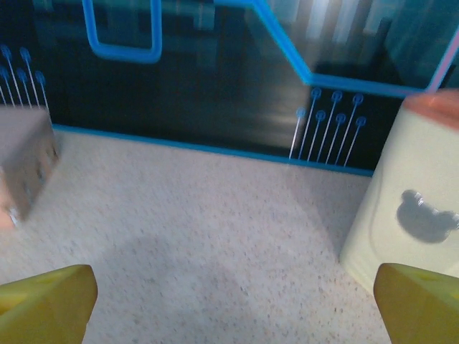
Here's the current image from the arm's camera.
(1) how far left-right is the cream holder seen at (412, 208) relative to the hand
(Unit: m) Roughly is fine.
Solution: 0.16 to the right
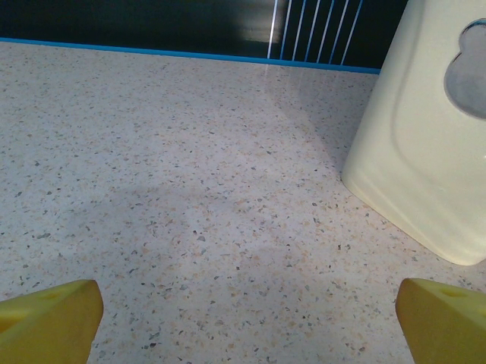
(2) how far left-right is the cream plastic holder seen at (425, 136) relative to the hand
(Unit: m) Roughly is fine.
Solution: 0.11 to the right
